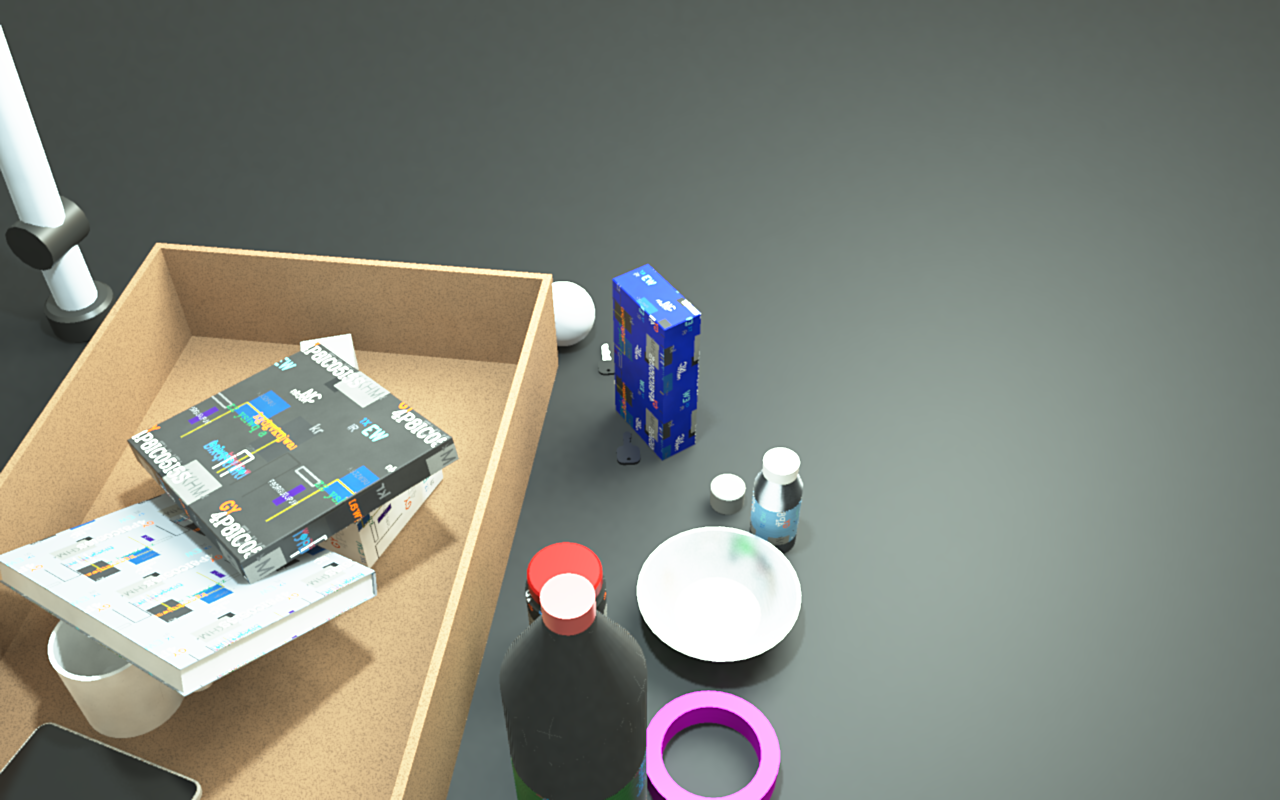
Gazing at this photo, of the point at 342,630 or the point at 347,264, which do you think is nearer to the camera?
the point at 342,630

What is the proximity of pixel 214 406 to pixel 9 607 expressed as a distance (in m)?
0.232

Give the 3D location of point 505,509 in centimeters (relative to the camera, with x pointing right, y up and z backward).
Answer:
(-11.6, -9.4, -103.1)

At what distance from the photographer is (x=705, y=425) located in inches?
46.40

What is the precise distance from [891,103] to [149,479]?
40.97 inches

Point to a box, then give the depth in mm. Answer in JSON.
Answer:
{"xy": [290, 458], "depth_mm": 986}

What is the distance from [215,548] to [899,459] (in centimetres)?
62.1

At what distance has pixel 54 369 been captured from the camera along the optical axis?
1.237 meters

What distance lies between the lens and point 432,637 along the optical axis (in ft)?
3.285

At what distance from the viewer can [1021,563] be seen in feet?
3.472

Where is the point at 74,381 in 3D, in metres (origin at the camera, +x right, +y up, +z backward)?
(-0.499, 0.016, -1.057)

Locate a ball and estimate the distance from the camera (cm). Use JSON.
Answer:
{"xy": [572, 313], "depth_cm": 121.6}

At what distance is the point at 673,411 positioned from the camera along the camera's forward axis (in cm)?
110.6

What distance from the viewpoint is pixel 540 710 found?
67.9cm

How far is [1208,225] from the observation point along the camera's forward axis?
140.8 centimetres

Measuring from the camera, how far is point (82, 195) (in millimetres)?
1455

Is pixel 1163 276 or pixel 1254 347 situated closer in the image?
pixel 1254 347

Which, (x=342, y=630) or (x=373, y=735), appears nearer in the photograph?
(x=373, y=735)

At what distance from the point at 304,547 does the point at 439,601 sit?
149mm
